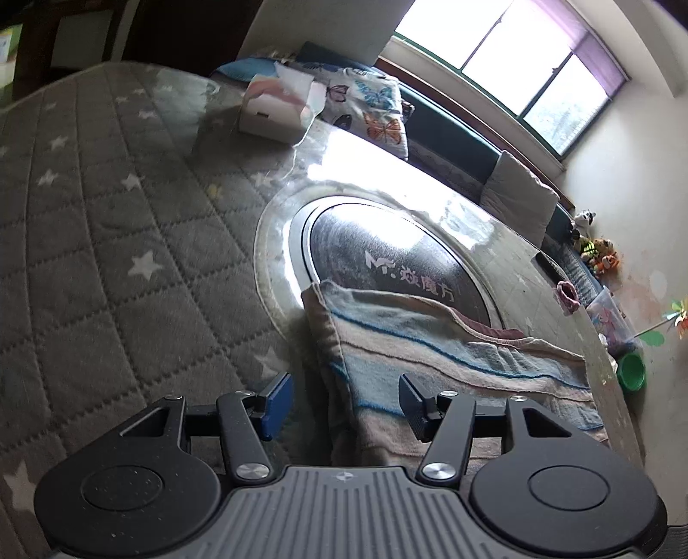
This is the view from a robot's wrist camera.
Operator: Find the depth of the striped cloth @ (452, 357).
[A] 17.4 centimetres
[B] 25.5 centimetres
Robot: B
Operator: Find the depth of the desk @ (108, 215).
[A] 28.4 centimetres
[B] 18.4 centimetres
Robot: B
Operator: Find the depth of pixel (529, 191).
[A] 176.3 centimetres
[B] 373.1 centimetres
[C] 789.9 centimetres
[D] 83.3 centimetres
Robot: A
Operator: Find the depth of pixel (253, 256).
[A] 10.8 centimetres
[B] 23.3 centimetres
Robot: B
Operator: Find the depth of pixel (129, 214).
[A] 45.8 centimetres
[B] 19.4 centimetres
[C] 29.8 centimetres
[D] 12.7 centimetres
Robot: B
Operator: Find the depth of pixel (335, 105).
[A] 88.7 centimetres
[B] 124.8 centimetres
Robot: B
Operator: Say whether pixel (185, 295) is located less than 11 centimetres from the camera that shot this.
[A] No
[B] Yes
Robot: A
